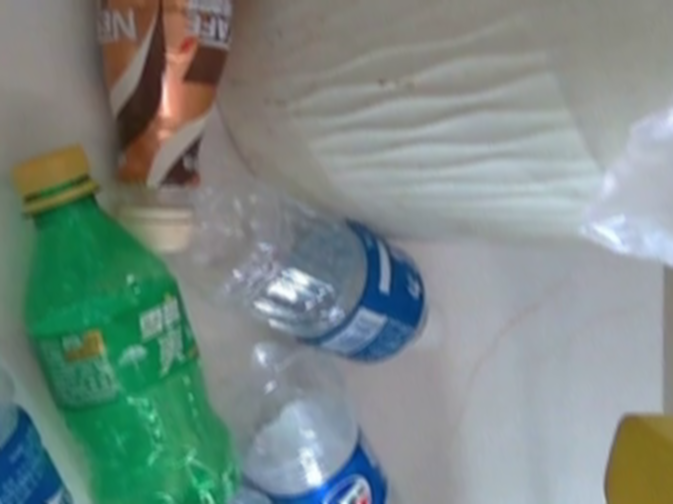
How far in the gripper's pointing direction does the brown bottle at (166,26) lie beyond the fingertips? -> 0.240 meters forward.
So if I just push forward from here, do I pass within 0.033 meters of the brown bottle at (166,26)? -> no
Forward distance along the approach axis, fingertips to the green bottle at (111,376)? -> Approx. 0.151 meters.
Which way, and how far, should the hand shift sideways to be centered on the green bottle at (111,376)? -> 0.057 meters to the left, roughly.
